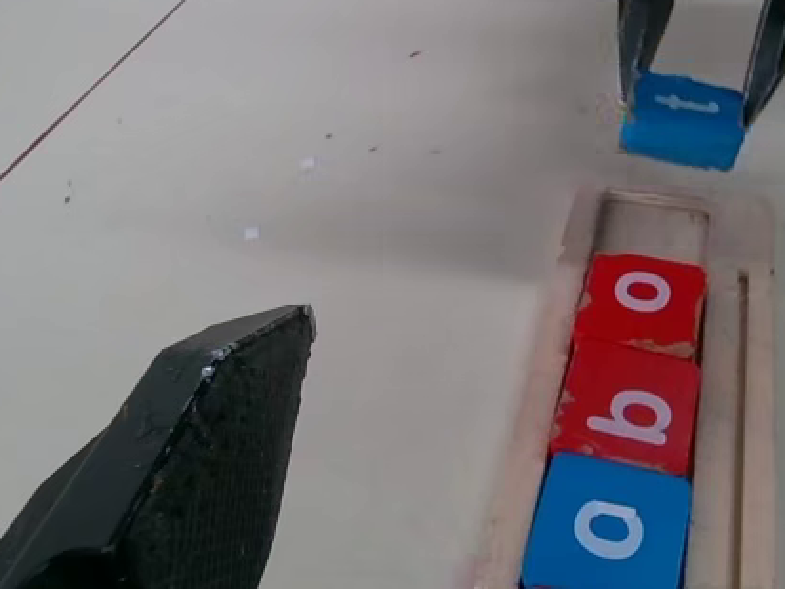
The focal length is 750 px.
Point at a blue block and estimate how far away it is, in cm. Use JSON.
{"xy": [608, 534], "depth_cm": 15.7}
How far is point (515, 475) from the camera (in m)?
0.168
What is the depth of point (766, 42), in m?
0.200
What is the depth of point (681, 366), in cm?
18.2
